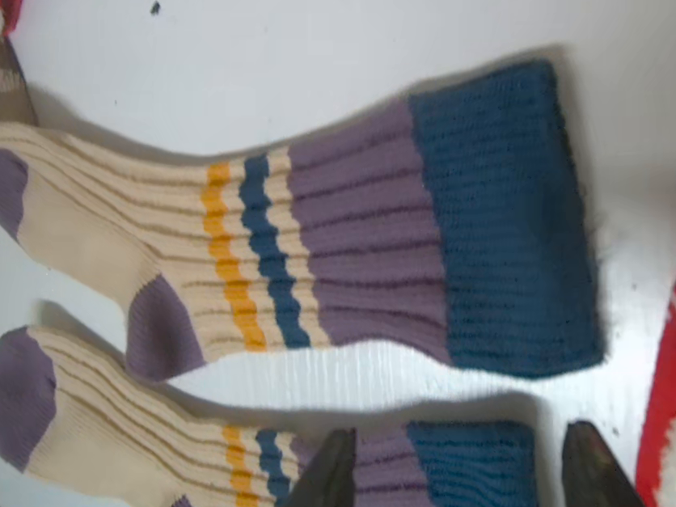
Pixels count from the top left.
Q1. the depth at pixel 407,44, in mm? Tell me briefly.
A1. In this image, the depth of pixel 407,44 is roughly 145 mm.

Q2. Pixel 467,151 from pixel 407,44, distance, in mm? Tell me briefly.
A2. The actual distance between pixel 467,151 and pixel 407,44 is close to 34 mm.

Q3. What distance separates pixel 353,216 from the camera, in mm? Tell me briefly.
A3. The camera sees pixel 353,216 at a depth of 168 mm.

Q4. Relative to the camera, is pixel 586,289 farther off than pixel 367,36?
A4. Nope.

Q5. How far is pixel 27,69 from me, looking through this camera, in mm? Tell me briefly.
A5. The estimated depth of pixel 27,69 from the camera is 274 mm.

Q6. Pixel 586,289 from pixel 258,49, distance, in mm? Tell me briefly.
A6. The vector from pixel 586,289 to pixel 258,49 has a length of 124 mm.

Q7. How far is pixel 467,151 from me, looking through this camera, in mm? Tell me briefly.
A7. The z-distance from the camera to pixel 467,151 is 135 mm.

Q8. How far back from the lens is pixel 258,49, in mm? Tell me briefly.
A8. Pixel 258,49 has a depth from the camera of 180 mm.

